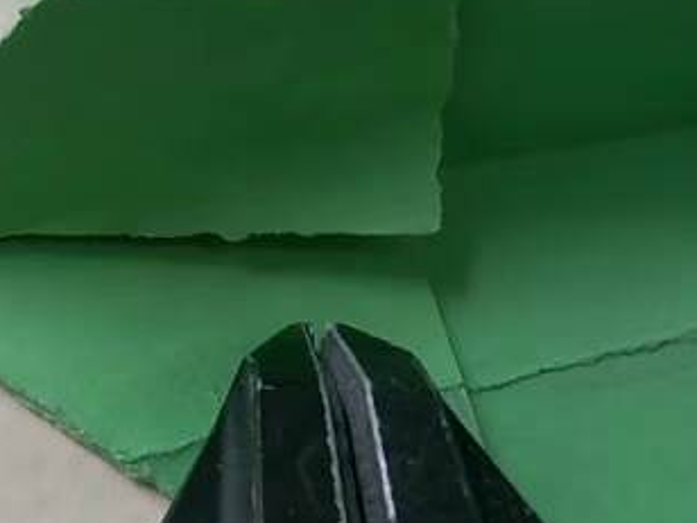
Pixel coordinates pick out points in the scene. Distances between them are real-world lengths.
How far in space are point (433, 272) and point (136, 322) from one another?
3.7cm

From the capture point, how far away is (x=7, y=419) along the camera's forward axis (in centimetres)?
9.6

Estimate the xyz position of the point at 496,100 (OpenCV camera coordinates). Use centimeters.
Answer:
(1.8, -1.9, 11.1)

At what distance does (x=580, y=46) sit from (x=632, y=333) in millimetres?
36

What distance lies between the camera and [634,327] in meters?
0.12

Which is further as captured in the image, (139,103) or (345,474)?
(139,103)

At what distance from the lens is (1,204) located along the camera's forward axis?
9.8cm

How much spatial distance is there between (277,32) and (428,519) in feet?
0.16

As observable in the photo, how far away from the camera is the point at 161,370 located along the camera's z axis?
3.93 inches

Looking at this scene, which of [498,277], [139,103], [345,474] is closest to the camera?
[345,474]

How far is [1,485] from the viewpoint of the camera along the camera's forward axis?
0.305 feet

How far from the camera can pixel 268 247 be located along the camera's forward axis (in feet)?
0.36

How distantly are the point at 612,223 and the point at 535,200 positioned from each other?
1.1cm

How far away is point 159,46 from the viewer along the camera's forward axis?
87 mm

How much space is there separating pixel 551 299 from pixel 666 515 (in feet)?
0.09

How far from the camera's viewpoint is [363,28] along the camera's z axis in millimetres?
91

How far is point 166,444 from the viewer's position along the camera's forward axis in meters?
0.10

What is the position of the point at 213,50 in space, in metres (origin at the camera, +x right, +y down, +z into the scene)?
(-0.014, -0.021, 0.088)

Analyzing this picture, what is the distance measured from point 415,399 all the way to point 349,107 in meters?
0.04

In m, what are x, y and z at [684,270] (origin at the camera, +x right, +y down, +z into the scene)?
(0.043, 0.001, 0.121)

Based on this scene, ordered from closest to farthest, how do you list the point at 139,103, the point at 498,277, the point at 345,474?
the point at 345,474, the point at 139,103, the point at 498,277

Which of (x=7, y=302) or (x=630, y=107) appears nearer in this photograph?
(x=7, y=302)
